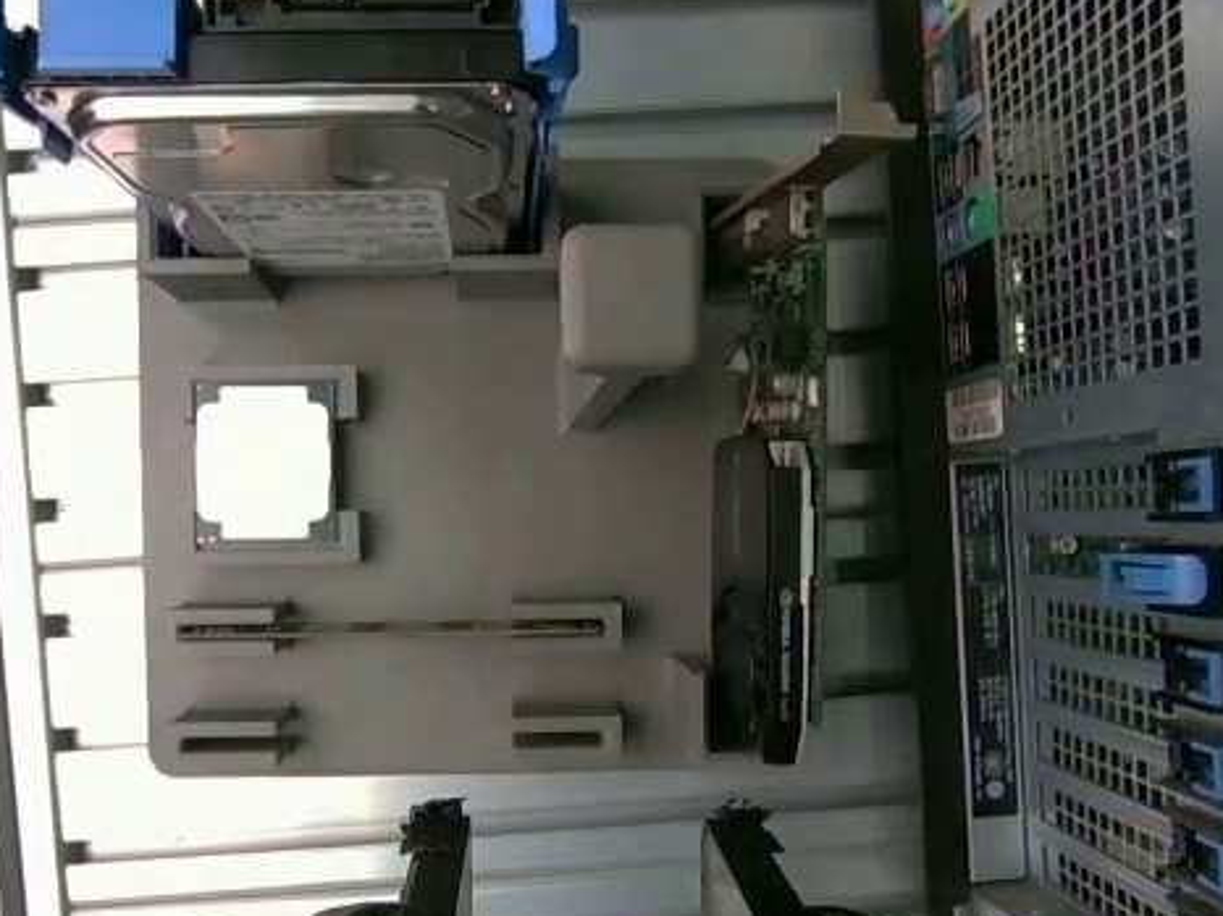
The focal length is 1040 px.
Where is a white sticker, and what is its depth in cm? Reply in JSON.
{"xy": [337, 224], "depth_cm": 28.1}
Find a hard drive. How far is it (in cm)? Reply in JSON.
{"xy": [310, 137], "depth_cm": 21.7}
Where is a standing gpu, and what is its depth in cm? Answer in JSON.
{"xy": [767, 620], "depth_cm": 28.0}
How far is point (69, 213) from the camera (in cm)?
35.4
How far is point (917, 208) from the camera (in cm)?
34.1
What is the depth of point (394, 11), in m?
0.200
